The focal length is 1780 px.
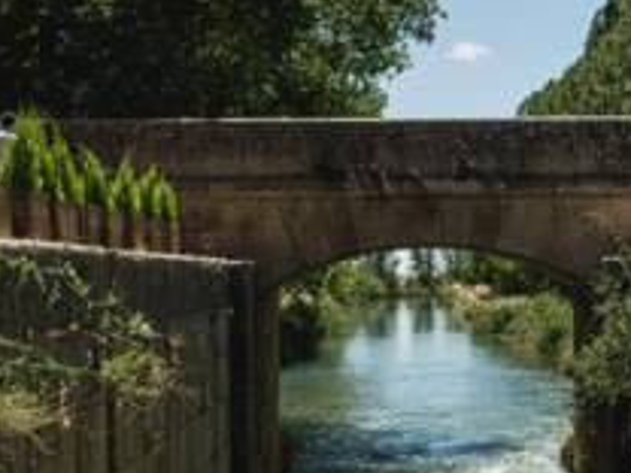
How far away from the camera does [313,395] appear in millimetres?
36901

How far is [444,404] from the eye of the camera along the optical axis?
33.6m

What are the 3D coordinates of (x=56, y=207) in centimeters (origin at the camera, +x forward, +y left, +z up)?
(1291, 184, 20)

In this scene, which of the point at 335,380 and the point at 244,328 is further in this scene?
the point at 335,380

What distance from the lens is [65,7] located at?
28025 millimetres

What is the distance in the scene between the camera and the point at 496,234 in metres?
20.2

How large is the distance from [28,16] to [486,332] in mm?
38575

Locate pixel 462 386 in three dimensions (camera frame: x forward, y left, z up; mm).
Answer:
(39261, -3256, -3327)

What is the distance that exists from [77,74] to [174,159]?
7.84 meters

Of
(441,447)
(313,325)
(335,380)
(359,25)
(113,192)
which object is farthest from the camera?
(313,325)

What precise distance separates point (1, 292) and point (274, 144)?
12.7m

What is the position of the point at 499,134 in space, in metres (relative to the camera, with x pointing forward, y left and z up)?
(20.20, -2.09, 1.16)

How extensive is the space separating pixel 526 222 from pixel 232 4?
8.27 meters

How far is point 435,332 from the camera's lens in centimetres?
7605

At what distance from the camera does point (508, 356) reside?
5186 cm

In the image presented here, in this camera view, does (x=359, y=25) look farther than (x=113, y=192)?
Yes

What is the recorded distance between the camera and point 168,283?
12832mm

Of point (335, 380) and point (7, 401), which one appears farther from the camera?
point (335, 380)

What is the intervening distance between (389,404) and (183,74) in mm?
9260

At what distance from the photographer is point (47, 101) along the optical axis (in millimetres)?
28291

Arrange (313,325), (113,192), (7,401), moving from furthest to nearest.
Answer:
(313,325), (113,192), (7,401)

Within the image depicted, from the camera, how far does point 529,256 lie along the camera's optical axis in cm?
2027

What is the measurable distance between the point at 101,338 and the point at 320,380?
32387mm
